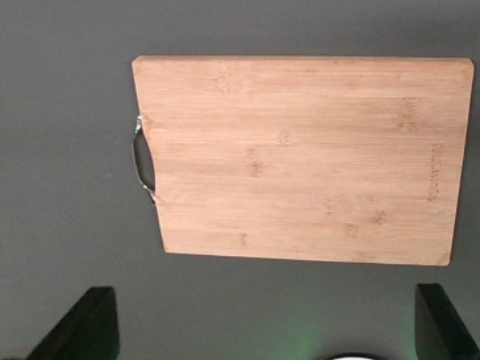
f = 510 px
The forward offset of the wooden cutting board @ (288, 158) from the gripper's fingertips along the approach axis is 0.37 metres.
